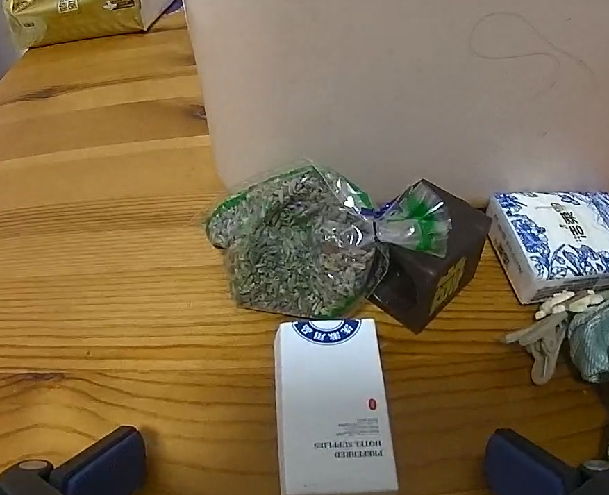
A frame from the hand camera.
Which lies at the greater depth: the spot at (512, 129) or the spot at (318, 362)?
the spot at (512, 129)
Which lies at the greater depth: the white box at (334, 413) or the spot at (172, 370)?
the spot at (172, 370)
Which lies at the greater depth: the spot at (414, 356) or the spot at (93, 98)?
the spot at (93, 98)
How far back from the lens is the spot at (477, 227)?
approx. 16.9 cm
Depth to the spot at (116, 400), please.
approx. 15.7 cm
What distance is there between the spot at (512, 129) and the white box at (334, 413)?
approx. 11.9 cm
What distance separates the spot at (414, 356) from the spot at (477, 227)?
approx. 4.9 cm
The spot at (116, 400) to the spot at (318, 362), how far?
approx. 6.8 cm
